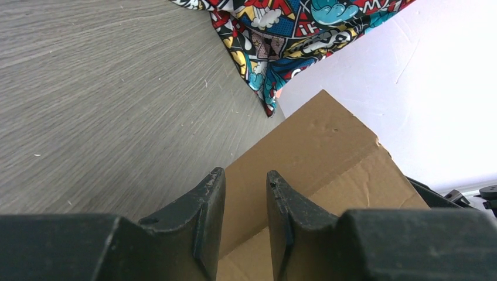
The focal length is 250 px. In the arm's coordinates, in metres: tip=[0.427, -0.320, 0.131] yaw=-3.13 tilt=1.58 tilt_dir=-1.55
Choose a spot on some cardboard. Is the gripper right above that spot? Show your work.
Cardboard: pixel (322, 148)
Going straight down, the gripper lands at: (120, 215)
Offset right in the picture ≈ 0.013 m
Offset up in the picture ≈ 0.008 m
Picture right, in the arm's axes = (cos(yaw), sin(yaw)) = (cos(-3.13), sin(-3.13)) = (-1.000, -0.012)
Picture up, in the arm's axes = (-sin(yaw), cos(yaw)) = (0.012, -1.000)
Move = offset right · picture right + offset up · picture up = 0.013 · (-1.000, -0.012) + 0.008 · (0.012, -1.000) = (-0.013, -0.008) m
Goal = tip + move = (0.427, -0.320) + (-0.013, -0.008) = (0.414, -0.328) m
Distance to move = √((-0.013)² + (-0.008)²) = 0.015 m
Lined up (within 0.02 m)? 0.015 < 0.02, so yes
